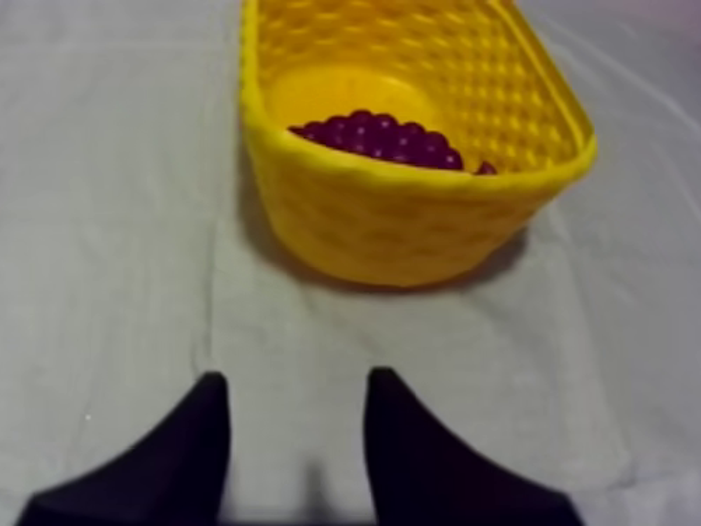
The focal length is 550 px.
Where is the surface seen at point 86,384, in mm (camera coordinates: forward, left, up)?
(238, 128, -59)

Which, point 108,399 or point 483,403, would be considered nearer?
point 108,399

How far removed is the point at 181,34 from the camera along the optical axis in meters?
0.39

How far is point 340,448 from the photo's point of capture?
0.25 meters

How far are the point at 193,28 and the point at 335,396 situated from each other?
31.3 cm

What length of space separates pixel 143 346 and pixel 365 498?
132 millimetres

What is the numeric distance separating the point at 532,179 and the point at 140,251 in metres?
0.20

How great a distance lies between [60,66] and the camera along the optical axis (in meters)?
0.35

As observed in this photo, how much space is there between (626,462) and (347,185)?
226 millimetres

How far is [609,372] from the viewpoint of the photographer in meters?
0.30

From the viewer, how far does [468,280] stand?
1.043 feet

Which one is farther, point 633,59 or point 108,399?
point 633,59

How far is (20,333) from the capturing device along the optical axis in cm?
24.2

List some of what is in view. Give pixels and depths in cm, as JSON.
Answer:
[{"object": "grapes", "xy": [384, 137], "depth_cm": 30.1}, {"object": "yellow basket", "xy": [420, 224], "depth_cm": 23.9}]

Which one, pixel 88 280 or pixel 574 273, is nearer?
pixel 88 280

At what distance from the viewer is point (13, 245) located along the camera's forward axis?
0.878 feet

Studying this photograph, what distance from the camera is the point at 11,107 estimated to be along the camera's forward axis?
12.66 inches

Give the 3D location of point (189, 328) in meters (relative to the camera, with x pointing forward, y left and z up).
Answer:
(0.266, 0.081, -0.033)
